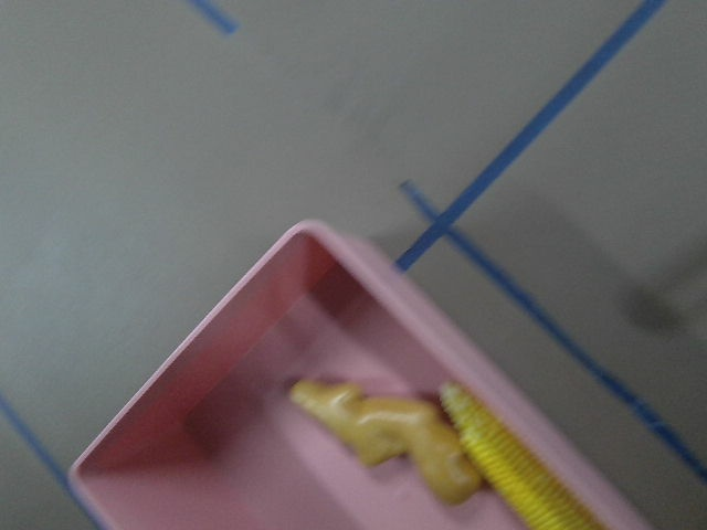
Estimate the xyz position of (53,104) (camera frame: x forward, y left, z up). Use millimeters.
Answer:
(424, 249, 136)

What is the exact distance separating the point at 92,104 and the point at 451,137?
28.9 cm

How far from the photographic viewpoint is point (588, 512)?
291 millimetres

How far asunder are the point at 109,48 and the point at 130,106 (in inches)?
1.97

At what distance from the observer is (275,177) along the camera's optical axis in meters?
0.374

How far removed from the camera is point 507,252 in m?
0.333

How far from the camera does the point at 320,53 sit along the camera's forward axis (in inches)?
14.07

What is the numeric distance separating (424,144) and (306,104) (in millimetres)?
90

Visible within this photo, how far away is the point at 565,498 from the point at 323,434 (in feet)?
0.541

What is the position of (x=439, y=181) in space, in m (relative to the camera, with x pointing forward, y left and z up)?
(0.341, -0.056, 0.057)

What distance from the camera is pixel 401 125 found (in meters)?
0.345

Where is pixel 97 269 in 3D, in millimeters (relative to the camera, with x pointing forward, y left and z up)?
(425, 212, -2)

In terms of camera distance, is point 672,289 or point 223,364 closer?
point 672,289

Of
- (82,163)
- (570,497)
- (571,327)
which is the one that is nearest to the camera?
(570,497)

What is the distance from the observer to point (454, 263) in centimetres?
34.3

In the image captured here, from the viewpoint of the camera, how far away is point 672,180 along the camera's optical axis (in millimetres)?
303

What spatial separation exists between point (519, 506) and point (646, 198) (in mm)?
199

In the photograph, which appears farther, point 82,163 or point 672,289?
point 82,163

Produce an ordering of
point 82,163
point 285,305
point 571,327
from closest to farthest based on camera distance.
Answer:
point 571,327, point 285,305, point 82,163

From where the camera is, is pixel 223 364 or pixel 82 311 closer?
pixel 223 364

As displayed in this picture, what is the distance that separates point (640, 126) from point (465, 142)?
0.335ft

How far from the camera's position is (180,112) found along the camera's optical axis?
1.284 ft

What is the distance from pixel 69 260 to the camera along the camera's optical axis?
1.420ft
